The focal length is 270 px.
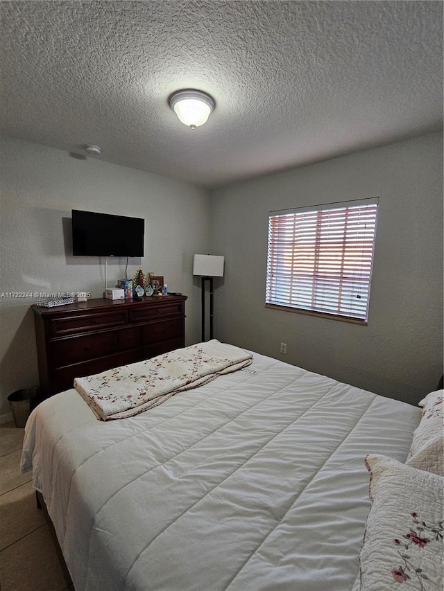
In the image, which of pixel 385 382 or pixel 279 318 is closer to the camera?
pixel 385 382

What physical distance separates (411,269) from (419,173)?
77 cm

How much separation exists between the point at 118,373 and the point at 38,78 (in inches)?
72.0

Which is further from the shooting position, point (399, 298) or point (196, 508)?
point (399, 298)

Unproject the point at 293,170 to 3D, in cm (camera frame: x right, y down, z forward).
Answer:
(79, -139, 297)

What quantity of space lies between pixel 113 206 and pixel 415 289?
10.2 feet

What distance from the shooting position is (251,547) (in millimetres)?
789

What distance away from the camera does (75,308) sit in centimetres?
240

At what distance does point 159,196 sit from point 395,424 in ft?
10.7

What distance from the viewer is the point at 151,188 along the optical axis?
10.8ft

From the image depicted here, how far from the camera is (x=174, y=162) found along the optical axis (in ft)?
9.39

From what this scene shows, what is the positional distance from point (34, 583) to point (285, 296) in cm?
289

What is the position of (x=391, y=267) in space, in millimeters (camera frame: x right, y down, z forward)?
(1496, -245, 2363)

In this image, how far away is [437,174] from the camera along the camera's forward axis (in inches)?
82.0

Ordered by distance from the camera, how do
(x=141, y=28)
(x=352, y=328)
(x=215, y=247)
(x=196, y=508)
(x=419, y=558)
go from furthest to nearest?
(x=215, y=247), (x=352, y=328), (x=141, y=28), (x=196, y=508), (x=419, y=558)

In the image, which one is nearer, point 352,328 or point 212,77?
point 212,77

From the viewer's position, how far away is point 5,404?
2473 mm

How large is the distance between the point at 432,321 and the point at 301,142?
1.84 metres

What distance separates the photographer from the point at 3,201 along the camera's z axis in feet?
7.63

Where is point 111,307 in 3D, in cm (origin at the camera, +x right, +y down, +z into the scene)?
(-108, 12, 262)

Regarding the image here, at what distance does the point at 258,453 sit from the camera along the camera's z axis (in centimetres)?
116

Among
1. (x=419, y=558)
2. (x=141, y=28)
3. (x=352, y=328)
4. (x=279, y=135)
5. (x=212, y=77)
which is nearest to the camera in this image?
(x=419, y=558)

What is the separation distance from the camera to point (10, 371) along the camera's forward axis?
2490mm
